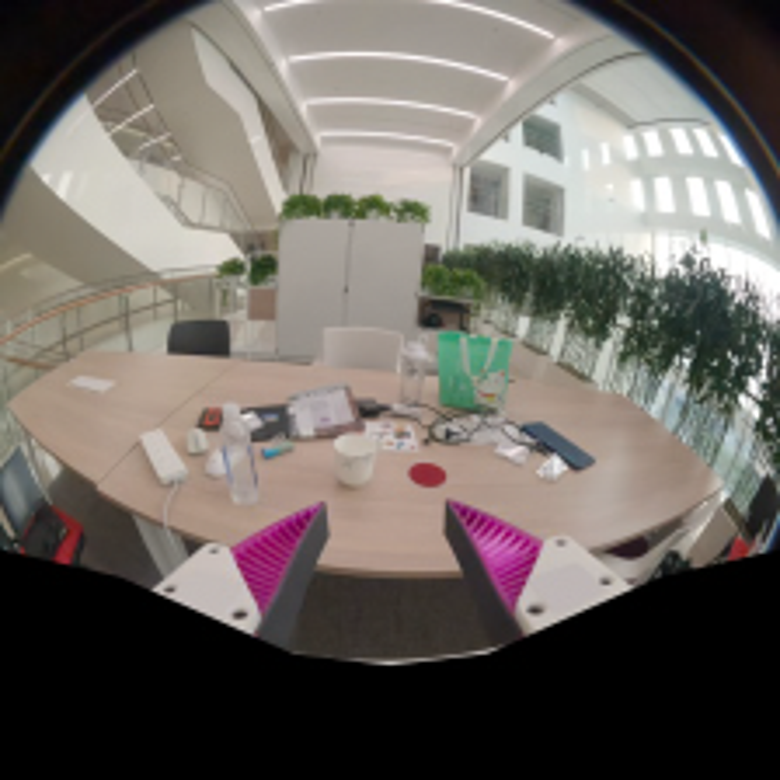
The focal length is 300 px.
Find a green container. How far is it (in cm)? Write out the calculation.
Pixel: (471, 370)
Opposite edges: (440, 370), (506, 370)
Apparent size = 506 - 440 = 66 px
Physical size: about 23.5 cm
Depth = focal length * physical size / apparent size = 300 * 23.5 / 66 = 106.8 cm
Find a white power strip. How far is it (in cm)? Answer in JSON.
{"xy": [161, 454], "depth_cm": 56.9}
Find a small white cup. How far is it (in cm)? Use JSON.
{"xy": [356, 454], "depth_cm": 65.8}
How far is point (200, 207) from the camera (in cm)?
386.4
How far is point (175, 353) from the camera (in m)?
1.589
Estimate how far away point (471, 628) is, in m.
1.187
